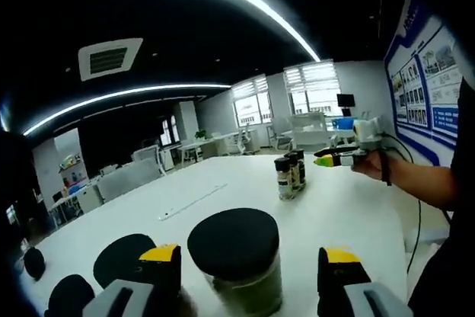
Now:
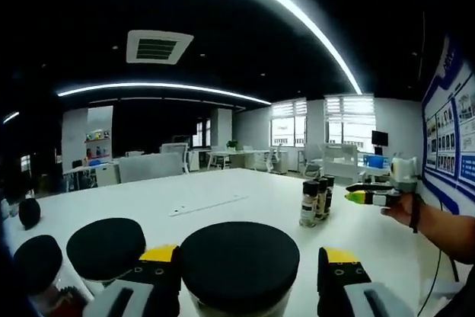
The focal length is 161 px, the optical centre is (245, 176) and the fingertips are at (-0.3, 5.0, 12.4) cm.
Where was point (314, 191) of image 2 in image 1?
[286, 167]
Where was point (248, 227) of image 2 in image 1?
[234, 213]
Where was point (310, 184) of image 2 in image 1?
[281, 161]
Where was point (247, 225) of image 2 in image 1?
[232, 212]
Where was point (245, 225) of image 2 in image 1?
[231, 212]
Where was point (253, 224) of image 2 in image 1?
[237, 210]
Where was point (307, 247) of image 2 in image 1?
[290, 218]
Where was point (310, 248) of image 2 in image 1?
[293, 218]
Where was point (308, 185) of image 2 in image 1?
[279, 163]
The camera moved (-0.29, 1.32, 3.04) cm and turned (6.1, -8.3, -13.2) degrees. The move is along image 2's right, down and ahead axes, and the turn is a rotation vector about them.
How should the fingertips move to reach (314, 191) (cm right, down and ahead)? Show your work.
In image 1: (286, 167)
Lens distortion: small
With the camera's turn undone = (286, 167) rotated by (-6.1, 8.3, 13.2) degrees = (311, 197)
Disparity in y = 197 - 191 = 6 px, too small to triangulate
Depth by eye ≈ 34.1 cm
Right of the camera ≈ 15.6 cm
Down from the camera ≈ 3.4 cm
From the fingertips = (right, down, depth) - fingertips = (15.6, 3.4, 34.1) - (-0.3, 5.0, 12.4) = (15.9, -1.6, 21.7) cm
Between the fingers? no
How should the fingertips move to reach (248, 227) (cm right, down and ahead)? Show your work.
In image 1: (234, 213)
Lens distortion: small
With the camera's turn undone = (234, 213) rotated by (-6.1, 8.3, 13.2) degrees = (247, 230)
Disparity in y = 230 - 227 = 3 px, too small to triangulate
Depth by eye ≈ 13.2 cm
Right of the camera = (x - centre x) · depth / focal length = (248 - 245) · 13.2 / 161 = 0.2 cm
Down from the camera = (y - centre y) · depth / focal length = (227 - 176) · 13.2 / 161 = 4.2 cm
From the fingertips = (right, down, depth) - fingertips = (0.2, 4.2, 13.2) - (-0.3, 5.0, 12.4) = (0.5, -0.8, 0.8) cm
Between the fingers? maybe
